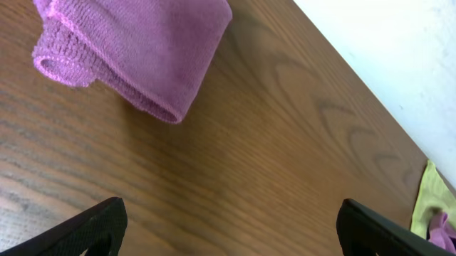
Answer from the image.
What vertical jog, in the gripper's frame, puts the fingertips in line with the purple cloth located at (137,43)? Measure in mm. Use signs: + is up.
54

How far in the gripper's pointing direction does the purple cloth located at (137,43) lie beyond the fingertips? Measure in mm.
107

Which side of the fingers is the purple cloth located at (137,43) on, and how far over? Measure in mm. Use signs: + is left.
67

